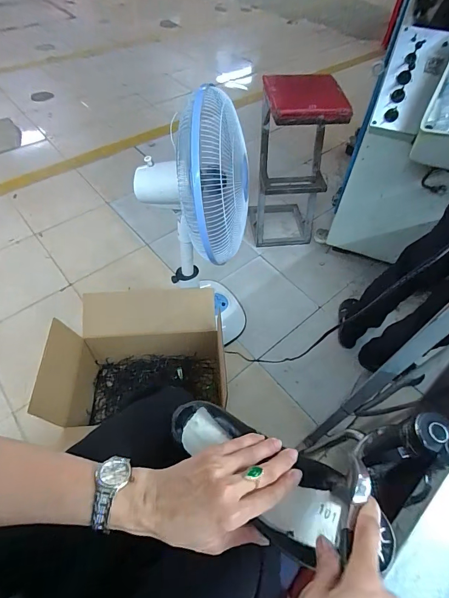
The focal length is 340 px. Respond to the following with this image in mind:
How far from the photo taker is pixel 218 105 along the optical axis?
77.4cm

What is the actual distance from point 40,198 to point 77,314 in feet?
2.83

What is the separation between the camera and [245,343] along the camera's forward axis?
1448 mm

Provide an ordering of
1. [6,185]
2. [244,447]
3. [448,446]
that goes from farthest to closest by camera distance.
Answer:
[6,185], [448,446], [244,447]

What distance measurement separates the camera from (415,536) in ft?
1.42

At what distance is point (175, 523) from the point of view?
0.30m

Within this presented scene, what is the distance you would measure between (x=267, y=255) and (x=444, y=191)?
2.607ft

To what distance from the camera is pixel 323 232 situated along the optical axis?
65.13 inches

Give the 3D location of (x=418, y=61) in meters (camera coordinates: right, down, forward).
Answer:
(0.613, -0.757, 1.017)

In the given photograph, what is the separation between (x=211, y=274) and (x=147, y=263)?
1.063ft

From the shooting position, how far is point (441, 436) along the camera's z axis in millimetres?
553

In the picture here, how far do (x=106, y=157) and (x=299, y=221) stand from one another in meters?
1.30

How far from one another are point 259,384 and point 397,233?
2.820 ft

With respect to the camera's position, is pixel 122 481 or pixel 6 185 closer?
pixel 122 481

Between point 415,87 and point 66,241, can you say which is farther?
point 66,241

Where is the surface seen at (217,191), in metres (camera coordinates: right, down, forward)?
(-0.018, -0.293, 0.901)

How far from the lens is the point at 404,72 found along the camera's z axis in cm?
103.0

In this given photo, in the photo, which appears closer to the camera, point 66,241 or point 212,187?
point 212,187

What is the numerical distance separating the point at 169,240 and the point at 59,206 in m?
0.71

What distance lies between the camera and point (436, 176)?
114.8cm

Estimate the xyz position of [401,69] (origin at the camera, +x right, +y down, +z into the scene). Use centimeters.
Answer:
(57.2, -74.7, 104.5)

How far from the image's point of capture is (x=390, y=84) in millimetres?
1071

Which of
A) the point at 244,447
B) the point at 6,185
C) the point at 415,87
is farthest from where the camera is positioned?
the point at 6,185
